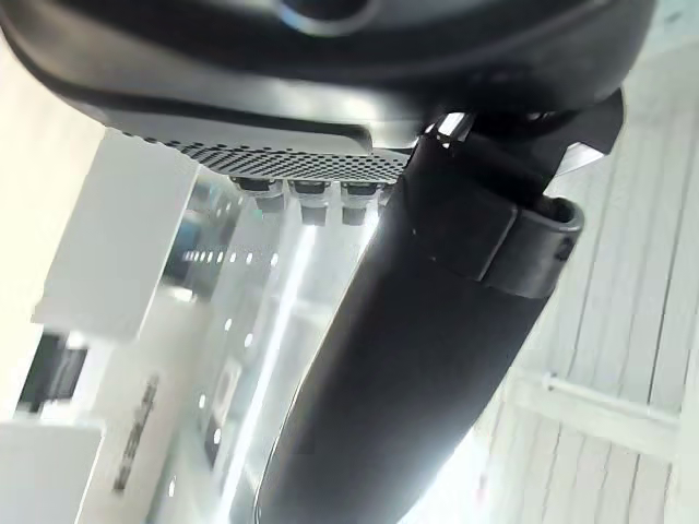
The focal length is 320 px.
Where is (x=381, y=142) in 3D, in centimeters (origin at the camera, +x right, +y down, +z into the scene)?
(0.4, -2.6, 6.2)

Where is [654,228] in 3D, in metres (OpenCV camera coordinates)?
(1.297, -0.225, 1.445)

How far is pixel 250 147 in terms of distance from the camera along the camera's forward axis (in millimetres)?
66

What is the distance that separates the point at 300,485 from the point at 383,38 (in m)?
0.076

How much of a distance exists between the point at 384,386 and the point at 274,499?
4.0 cm

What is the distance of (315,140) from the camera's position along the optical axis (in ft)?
0.198

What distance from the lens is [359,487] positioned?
0.211ft

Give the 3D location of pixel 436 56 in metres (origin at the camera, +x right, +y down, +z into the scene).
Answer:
(0.009, -0.026, 0.039)

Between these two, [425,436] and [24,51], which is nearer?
[24,51]

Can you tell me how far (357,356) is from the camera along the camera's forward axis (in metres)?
0.056

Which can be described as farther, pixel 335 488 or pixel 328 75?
pixel 335 488

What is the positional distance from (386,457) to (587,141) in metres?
0.066

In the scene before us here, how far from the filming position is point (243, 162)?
79mm

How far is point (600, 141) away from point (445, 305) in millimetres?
36

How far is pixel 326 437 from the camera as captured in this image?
0.062 meters

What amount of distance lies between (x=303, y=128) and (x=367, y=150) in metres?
0.016

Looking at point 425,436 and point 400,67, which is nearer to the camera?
point 400,67

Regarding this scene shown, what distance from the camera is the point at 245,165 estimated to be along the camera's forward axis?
3.21 inches

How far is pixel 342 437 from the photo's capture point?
0.061m

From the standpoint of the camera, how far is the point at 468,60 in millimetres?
39

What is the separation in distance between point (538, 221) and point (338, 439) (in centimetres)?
5.1
